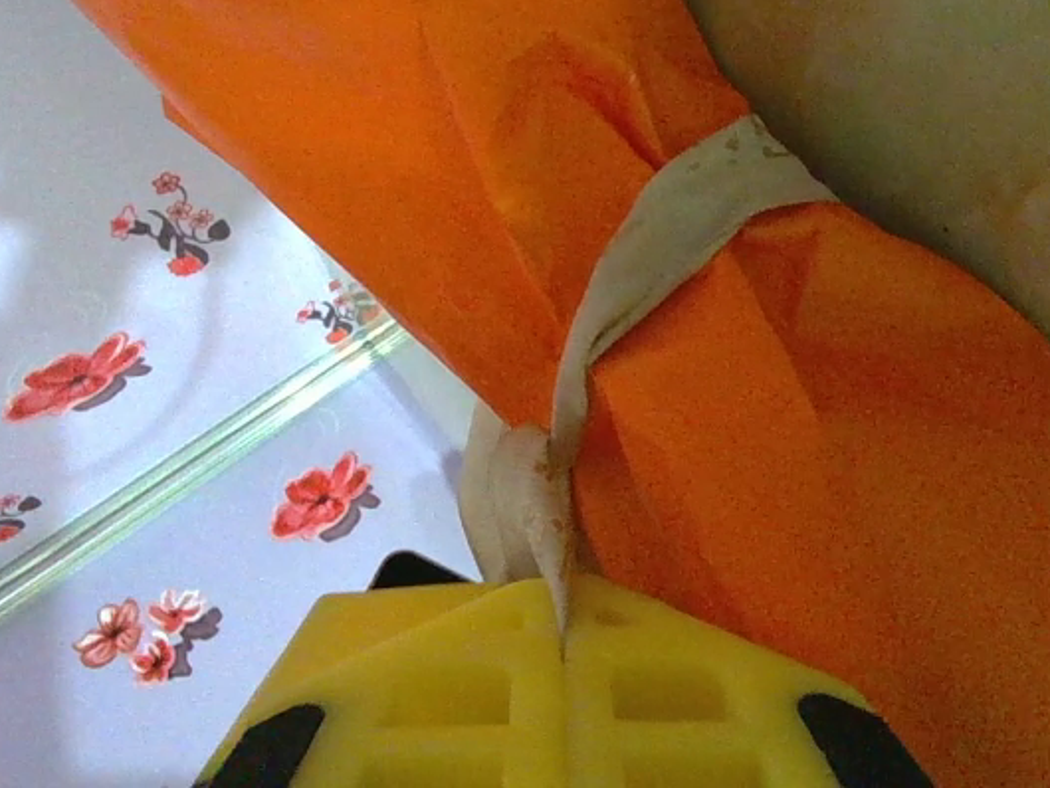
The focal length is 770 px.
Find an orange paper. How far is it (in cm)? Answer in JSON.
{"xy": [918, 450], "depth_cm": 8.7}
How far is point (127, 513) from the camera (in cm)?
81.5
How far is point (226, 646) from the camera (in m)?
0.772
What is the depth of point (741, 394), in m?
0.086
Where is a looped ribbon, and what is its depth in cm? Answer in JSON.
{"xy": [735, 175], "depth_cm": 8.9}
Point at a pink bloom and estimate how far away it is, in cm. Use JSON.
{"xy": [115, 634], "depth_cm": 77.7}
